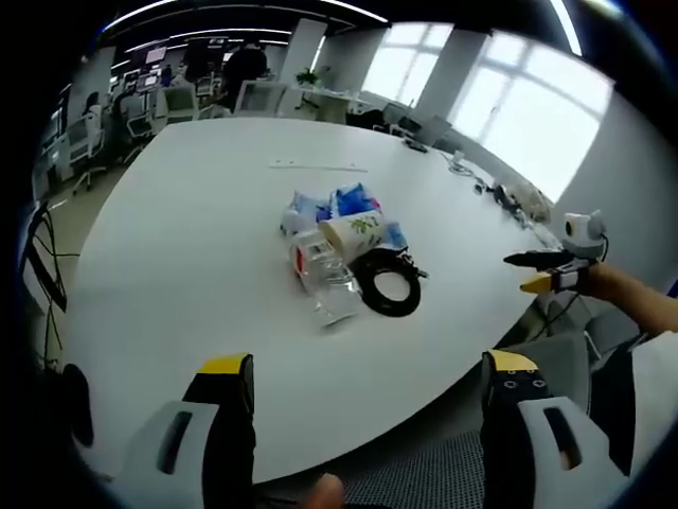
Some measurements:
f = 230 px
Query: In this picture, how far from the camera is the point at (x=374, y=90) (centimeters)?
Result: 332.2 centimeters.
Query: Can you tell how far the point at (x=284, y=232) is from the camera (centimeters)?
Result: 34.0 centimeters.
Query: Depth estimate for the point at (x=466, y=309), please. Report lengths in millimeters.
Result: 365 millimeters.
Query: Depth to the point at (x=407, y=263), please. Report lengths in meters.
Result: 0.371 meters.
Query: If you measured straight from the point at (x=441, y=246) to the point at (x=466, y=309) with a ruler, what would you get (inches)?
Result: 6.6 inches.
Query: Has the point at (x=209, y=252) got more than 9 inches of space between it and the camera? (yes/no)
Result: Yes.
